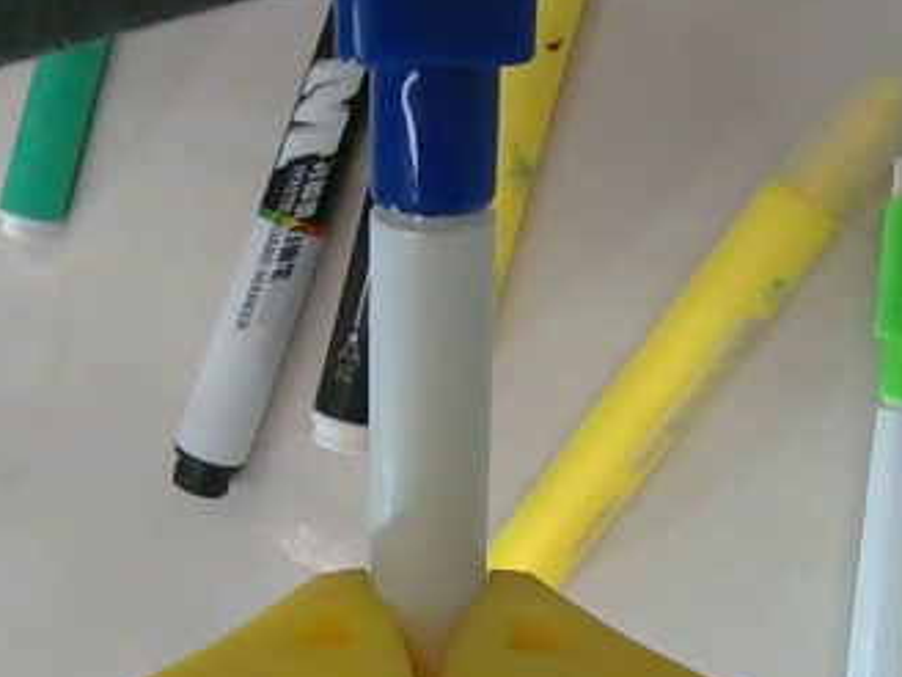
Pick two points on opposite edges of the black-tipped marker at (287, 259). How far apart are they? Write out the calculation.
Physical size ≈ 1.5 cm
Endpoints: (248, 245), (315, 269)
Apparent size = √((315 - 248)² + (269 - 245)²) = 71 px
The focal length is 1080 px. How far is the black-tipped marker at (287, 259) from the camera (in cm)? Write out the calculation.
Depth = focal length · physical size / apparent size = 1080 · 1.5 / 71 = 22.8 cm
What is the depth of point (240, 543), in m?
0.248
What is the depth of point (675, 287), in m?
0.208
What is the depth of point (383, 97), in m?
0.074
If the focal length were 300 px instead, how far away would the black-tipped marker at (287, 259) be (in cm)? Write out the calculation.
Depth = focal length · physical size / apparent size = 300 · 1.5 / 71 = 6.3 cm
